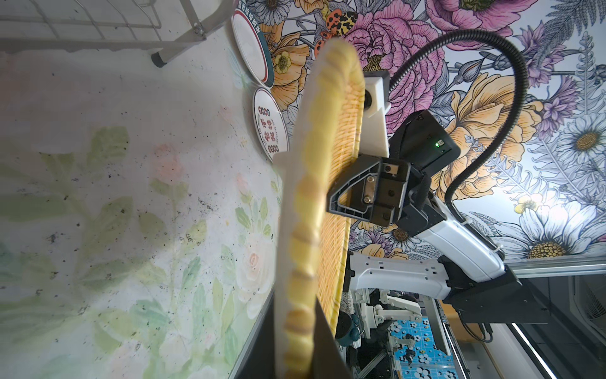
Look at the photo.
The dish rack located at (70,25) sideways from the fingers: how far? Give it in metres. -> To be in line with the dish rack located at (70,25), the fingertips should slide 0.213 metres to the left.
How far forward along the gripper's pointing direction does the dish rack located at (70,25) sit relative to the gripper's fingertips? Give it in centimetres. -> The forward distance from the fingertips along the tool axis to the dish rack located at (70,25) is 17.9 centimetres.
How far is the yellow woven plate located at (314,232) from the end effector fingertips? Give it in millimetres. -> From the end effector fingertips to the yellow woven plate located at (314,232) it is 46 millimetres.
